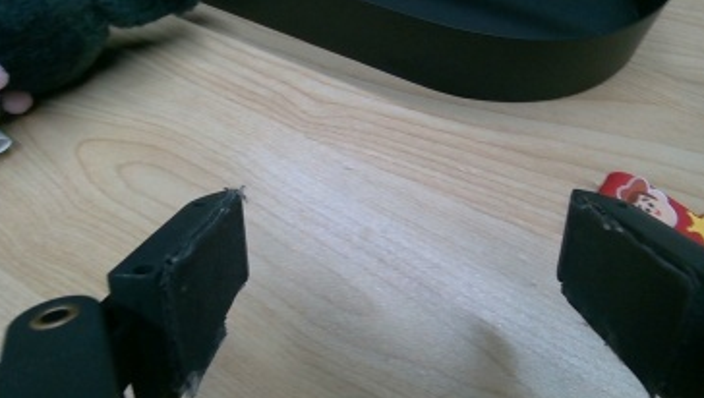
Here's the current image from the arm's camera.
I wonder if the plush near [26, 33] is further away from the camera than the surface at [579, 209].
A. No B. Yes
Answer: B. Yes
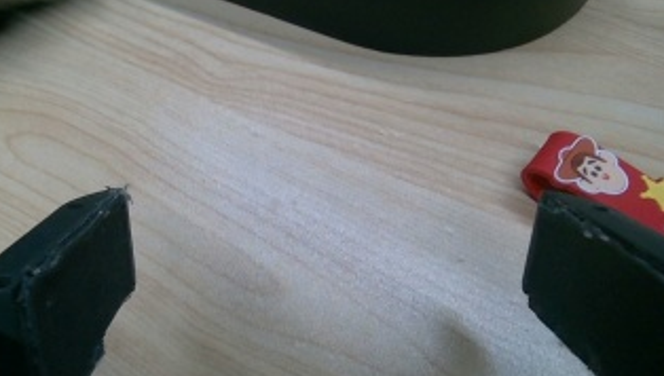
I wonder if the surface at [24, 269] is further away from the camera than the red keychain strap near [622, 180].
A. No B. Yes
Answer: A. No
